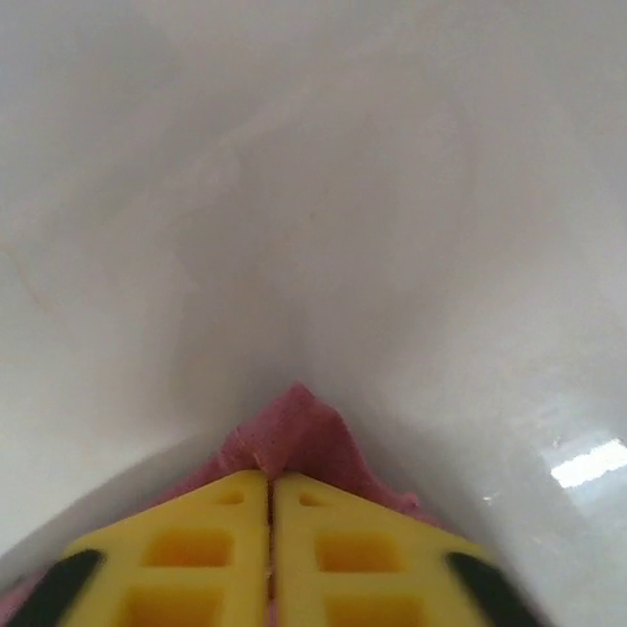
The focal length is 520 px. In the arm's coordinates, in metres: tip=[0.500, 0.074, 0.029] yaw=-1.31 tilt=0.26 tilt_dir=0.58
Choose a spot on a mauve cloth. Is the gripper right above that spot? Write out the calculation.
Mauve cloth: pixel (299, 434)
Where the gripper would land: (276, 476)
Gap right in the picture ≈ 0.005 m
Gap up in the picture ≈ 0.013 m
Picture right, in the arm's axes = (cos(yaw), sin(yaw)) = (cos(-1.31), sin(-1.31)) = (0.258, -0.966)
Picture up, in the arm's axes = (-sin(yaw), cos(yaw)) = (0.966, 0.258)
Move = gap right * picture right + gap up * picture up = 0.005 * (0.258, -0.966) + 0.013 * (0.966, 0.258) = (0.014, -0.001) m
New position = tip + move = (0.500, 0.074) + (0.014, -0.001) = (0.514, 0.073) m
Distance to move = sqrt(0.014^2 + (-0.001)^2) = 0.014 m
Lined up (within 0.02 m)? 0.014 < 0.02, so yes
